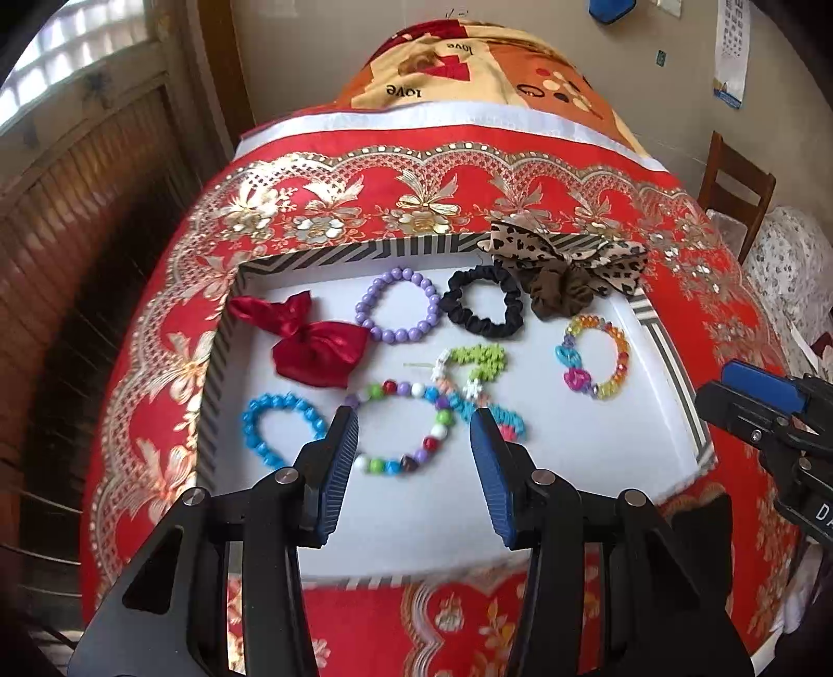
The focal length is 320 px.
### Which horizontal direction in the camera image points from the black scrunchie toward the red satin bow: right or left?
left

### Which direction would be a mistaken instruction for sliding from the black scrunchie over to the red satin bow in this image, right or left?
right

